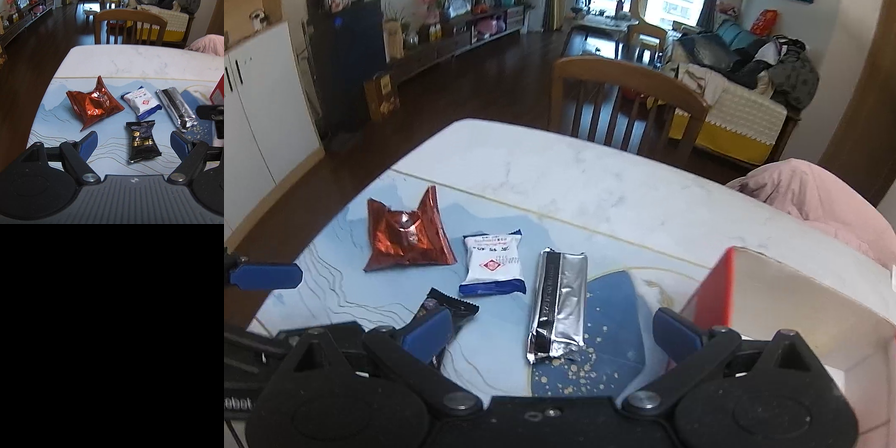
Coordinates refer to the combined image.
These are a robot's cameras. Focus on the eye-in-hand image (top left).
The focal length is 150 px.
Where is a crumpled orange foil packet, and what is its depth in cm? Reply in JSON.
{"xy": [96, 104], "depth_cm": 27.0}
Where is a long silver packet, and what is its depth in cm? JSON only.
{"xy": [176, 107], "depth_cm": 31.7}
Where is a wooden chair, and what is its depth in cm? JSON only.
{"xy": [130, 14], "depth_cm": 80.4}
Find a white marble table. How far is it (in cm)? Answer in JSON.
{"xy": [135, 60], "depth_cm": 45.8}
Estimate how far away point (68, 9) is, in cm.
320.9
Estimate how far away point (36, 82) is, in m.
1.328
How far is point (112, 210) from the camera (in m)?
0.041
